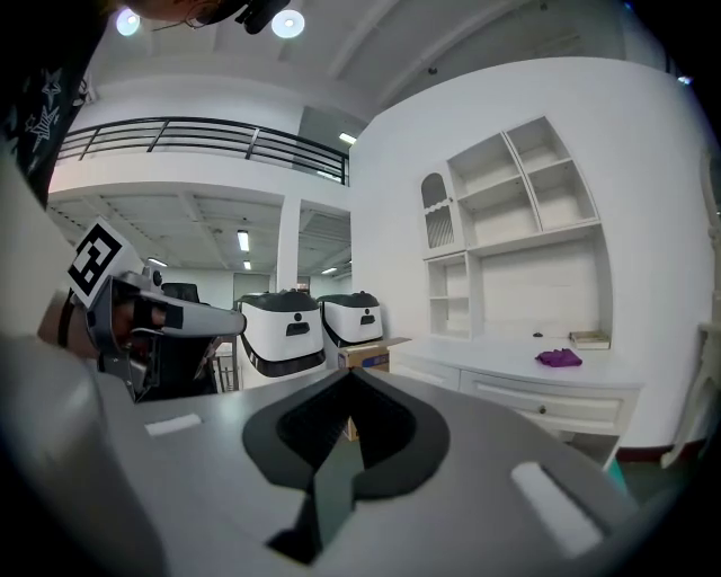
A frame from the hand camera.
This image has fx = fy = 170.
Point (481, 380) sits 0.5 metres from the camera.
The segment joining point (259, 171) and point (481, 380) has a length of 2.6 metres.
For point (250, 166) versus point (254, 245), the deeper object is point (254, 245).
In the real scene, point (254, 245) and point (250, 166) are separated by 2.6 metres, point to point.
